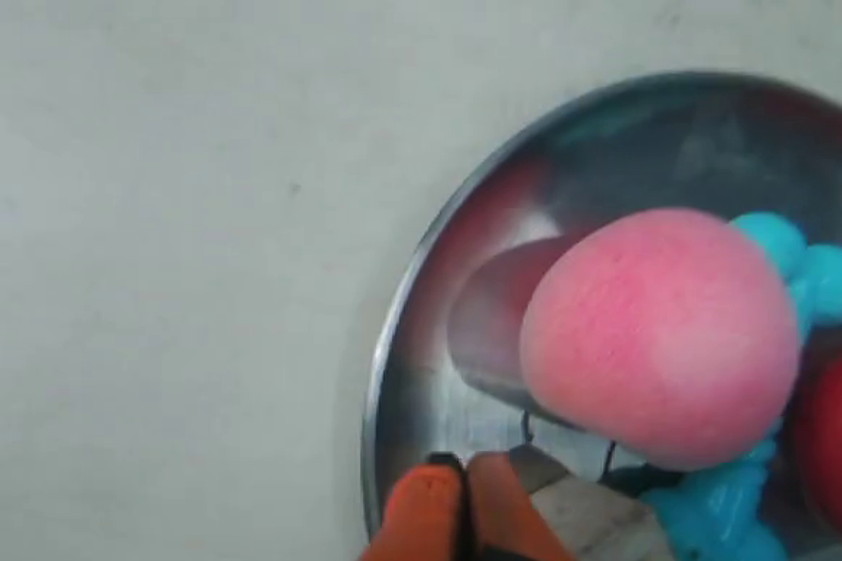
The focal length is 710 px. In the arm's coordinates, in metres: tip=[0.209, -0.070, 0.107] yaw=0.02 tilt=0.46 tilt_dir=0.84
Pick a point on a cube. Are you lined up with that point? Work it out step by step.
Cube: pixel (622, 537)
Going straight down, the gripper lands at: (358, 409)
Gap right in the picture ≈ 0.065 m
Gap up in the picture ≈ -0.031 m
Picture right, in the arm's axes = (cos(yaw), sin(yaw)) = (cos(0.02), sin(0.02)) = (1.000, 0.020)
Picture up, in the arm's axes = (-sin(yaw), cos(yaw)) = (-0.020, 1.000)
Move = gap right · picture right + gap up · picture up = 0.065 · (1.000, 0.020) + (-0.031) · (-0.020, 1.000) = (0.066, -0.030) m
New position = tip + move = (0.209, -0.070) + (0.066, -0.030) = (0.275, -0.100) m
Length of the move = √(0.066² + (-0.030)²) = 0.072 m
Lined up (within 0.02 m)? 0.072 ≥ 0.02, so no
